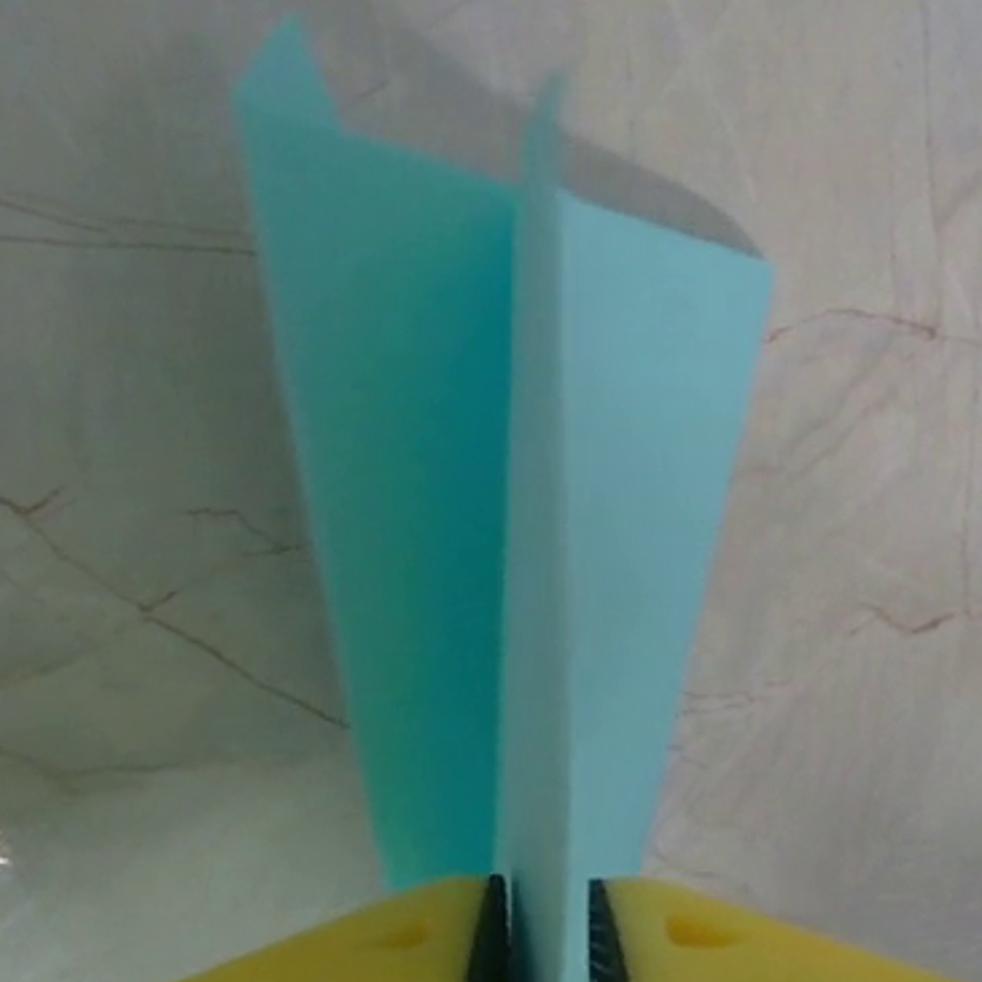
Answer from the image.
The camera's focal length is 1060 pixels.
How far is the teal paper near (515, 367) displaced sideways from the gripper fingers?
Left: 0.3 centimetres.
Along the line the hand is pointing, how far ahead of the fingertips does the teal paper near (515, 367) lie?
4.9 centimetres.
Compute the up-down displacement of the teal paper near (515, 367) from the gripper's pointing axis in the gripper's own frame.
Up: 3.6 centimetres.
